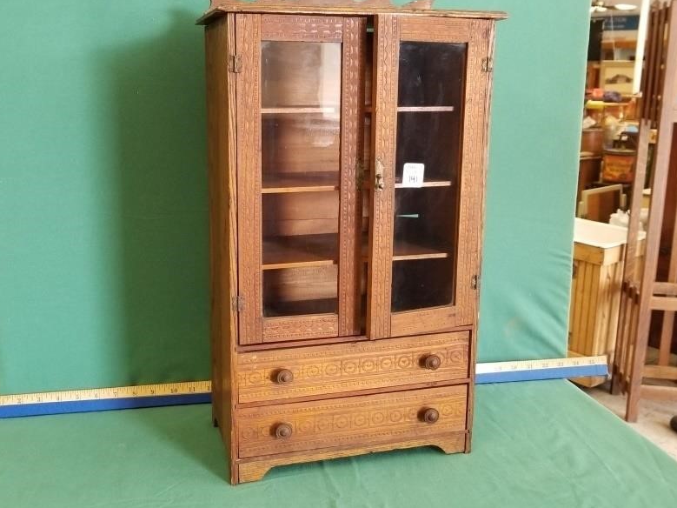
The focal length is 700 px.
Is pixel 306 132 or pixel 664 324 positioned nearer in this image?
pixel 306 132

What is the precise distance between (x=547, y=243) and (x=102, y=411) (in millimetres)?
1357

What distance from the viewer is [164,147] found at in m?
1.75

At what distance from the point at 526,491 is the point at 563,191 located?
2.99 ft

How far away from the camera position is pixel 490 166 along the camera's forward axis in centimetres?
201

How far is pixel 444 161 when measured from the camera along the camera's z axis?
162cm

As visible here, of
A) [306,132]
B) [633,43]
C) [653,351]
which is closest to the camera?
[306,132]

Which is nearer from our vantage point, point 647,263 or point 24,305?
point 24,305

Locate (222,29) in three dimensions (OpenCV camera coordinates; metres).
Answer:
(-0.24, -0.47, 1.43)

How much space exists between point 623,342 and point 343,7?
2.72 metres

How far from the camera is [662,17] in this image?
303 centimetres

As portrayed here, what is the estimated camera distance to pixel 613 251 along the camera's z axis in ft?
11.3

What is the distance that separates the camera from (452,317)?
167 cm

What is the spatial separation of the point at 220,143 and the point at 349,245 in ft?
1.21

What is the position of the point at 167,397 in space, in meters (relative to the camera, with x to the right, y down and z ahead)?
(-0.47, 0.39, 1.87)

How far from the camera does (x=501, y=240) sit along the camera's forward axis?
6.76ft

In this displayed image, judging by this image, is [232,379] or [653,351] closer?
[232,379]

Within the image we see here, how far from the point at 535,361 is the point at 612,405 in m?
1.73

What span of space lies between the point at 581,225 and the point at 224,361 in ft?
9.23

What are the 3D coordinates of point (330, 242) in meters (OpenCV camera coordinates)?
(-0.02, -0.03, 1.57)

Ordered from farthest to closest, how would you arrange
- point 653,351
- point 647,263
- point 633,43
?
1. point 633,43
2. point 653,351
3. point 647,263

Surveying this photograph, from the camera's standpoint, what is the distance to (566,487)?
1.58m

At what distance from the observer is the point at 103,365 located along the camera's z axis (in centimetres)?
184
